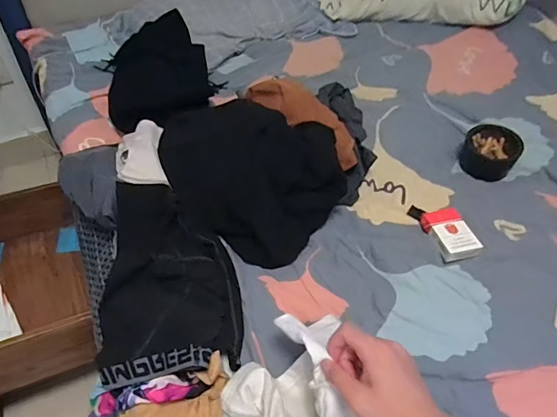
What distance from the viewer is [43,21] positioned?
3.562ft

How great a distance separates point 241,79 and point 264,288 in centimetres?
58.4

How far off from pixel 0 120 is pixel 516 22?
153.3cm

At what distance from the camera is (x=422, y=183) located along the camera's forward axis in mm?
848

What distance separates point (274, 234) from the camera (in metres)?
0.71

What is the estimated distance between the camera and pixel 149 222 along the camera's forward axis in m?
0.70

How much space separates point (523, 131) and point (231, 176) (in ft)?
2.06

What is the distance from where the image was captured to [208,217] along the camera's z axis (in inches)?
27.88

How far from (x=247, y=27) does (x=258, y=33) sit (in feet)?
0.11

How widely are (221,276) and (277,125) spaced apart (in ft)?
0.88

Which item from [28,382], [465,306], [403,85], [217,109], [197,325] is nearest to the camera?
[197,325]

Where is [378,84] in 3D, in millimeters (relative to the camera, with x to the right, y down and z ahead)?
(240, -301, 1058)

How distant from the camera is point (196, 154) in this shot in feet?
2.42

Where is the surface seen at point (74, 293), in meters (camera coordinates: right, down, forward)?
(-0.489, 0.205, 1.009)

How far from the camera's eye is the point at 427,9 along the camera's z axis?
1178mm

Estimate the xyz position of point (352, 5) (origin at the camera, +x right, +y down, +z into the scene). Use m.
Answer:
(0.204, -0.565, 1.212)

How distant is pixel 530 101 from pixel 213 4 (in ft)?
2.60

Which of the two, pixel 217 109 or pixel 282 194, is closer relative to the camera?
pixel 282 194

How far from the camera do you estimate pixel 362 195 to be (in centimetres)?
81.5

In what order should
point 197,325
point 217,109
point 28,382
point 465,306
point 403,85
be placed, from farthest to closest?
point 403,85, point 28,382, point 217,109, point 465,306, point 197,325

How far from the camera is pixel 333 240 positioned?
75.3cm

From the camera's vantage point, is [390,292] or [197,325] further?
[390,292]
